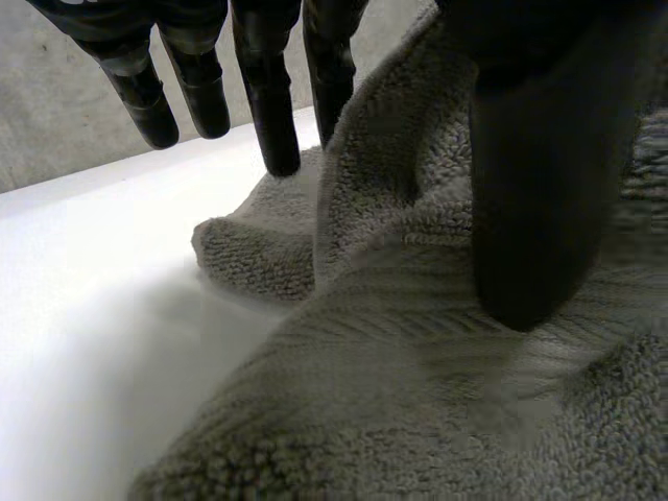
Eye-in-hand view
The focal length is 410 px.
[request] Guess how far pixel (x=112, y=157) is from the lens. Report lengths in mm. Roughly is fine. Format: JSON
[reply] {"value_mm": 583}
[request] Please tell me the depth of pixel (x=205, y=199) as seen from the camera. Report lengths in mm. Roughly is fine. Format: JSON
[reply] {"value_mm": 369}
[request] Need to know if pixel (x=88, y=78) is further from the camera than pixel (x=73, y=308). Format: JSON
[reply] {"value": true}
[request] Tell me the distance between the camera and pixel (x=227, y=183). Report lengths in mm. Roughly is fine. Format: JSON
[reply] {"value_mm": 409}
